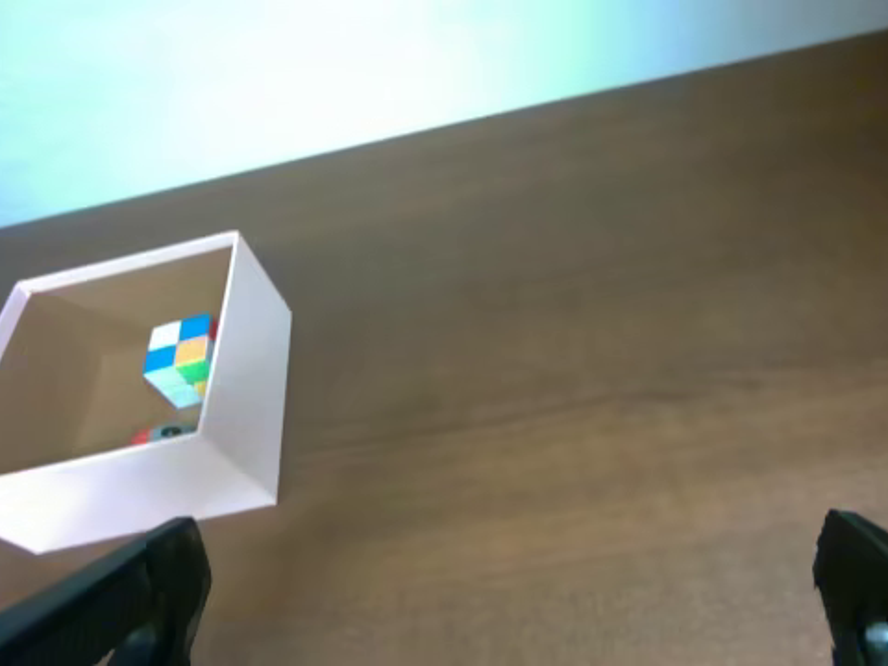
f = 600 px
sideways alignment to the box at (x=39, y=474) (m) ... left: 0.275
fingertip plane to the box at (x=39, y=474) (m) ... 0.215
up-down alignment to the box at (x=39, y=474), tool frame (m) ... down: 0.155
